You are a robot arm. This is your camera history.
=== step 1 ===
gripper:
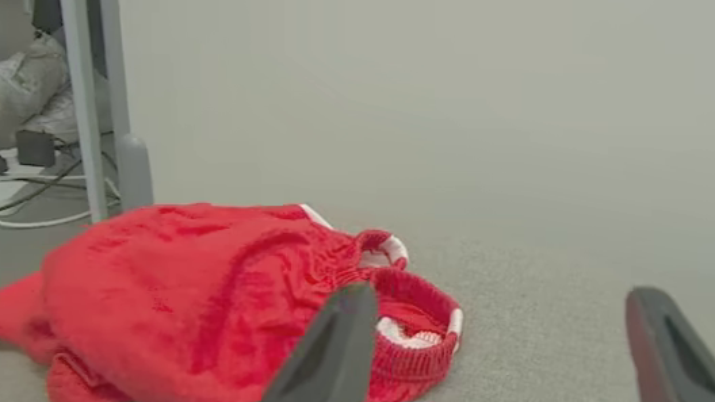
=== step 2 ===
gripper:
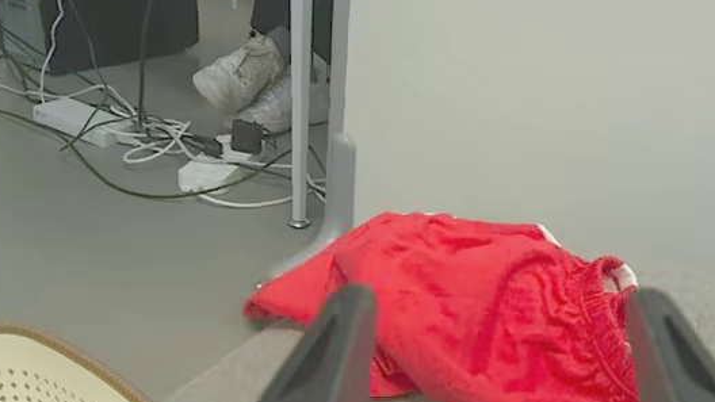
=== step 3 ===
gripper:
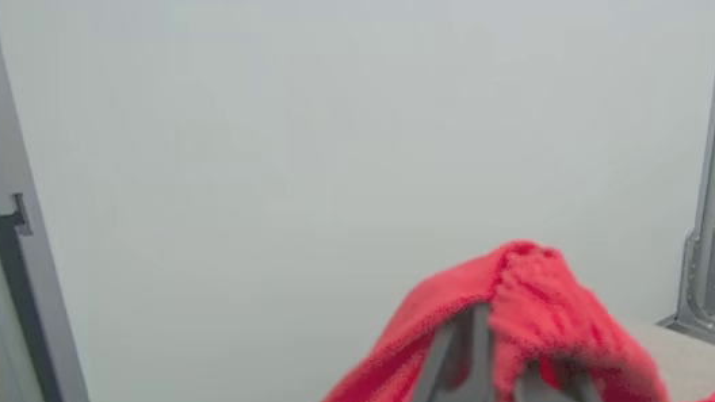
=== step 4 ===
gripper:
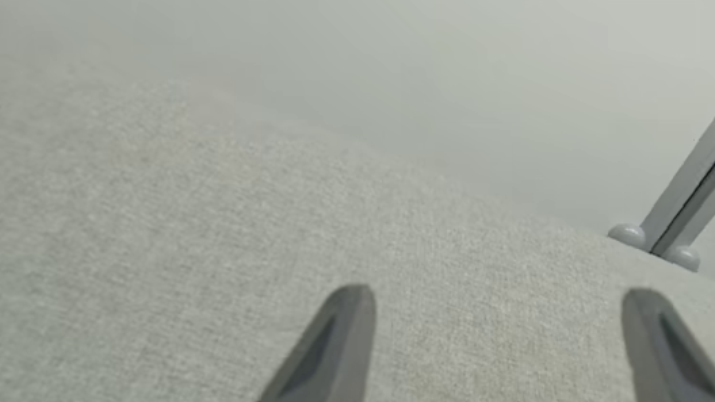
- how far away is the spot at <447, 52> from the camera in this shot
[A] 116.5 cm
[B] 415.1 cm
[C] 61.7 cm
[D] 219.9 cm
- C
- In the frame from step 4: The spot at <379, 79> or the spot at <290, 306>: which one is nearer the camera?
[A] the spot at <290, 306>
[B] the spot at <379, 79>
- A
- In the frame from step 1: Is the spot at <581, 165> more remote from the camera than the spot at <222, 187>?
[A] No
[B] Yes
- A
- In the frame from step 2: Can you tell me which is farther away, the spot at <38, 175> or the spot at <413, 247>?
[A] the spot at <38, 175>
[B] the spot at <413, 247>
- A
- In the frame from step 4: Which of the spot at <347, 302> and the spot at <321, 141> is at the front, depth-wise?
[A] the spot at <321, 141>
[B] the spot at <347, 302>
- B
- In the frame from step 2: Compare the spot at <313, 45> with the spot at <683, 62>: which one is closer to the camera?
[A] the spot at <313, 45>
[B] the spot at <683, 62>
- B
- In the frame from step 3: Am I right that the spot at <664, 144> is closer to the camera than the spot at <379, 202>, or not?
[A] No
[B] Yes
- A
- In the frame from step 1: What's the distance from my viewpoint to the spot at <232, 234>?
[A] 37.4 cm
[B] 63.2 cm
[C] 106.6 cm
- A
